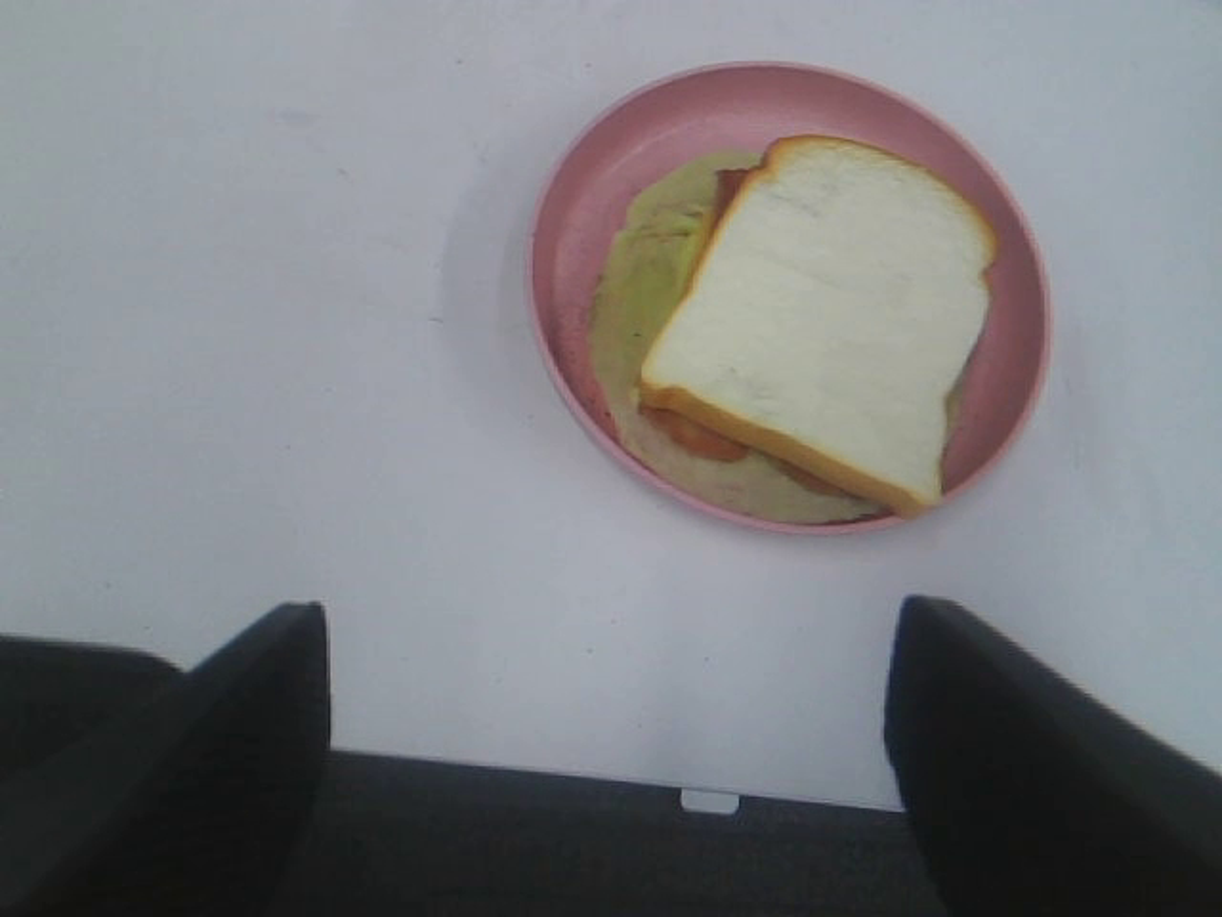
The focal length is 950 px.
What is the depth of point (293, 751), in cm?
10.5
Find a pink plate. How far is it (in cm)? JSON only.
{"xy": [573, 287], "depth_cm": 39.1}
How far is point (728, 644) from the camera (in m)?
0.35
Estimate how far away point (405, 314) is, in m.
0.39
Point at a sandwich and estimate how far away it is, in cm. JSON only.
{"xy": [823, 316], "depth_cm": 34.4}
